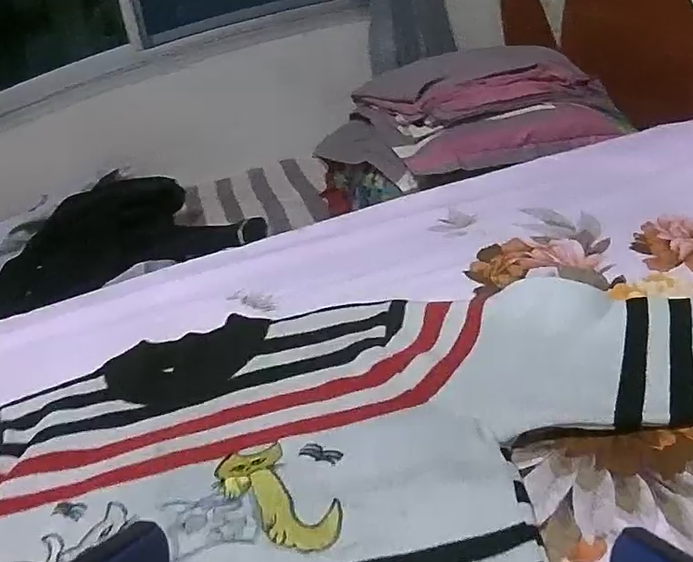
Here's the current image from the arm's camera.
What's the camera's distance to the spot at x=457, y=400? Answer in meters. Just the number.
0.457
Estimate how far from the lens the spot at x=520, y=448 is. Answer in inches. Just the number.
16.3
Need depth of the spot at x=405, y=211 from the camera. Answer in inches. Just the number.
30.5
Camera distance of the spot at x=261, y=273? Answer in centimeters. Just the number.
71.7
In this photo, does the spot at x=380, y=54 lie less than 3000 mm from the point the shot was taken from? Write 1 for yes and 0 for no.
1
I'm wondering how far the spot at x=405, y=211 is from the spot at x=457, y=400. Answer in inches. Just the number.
14.0
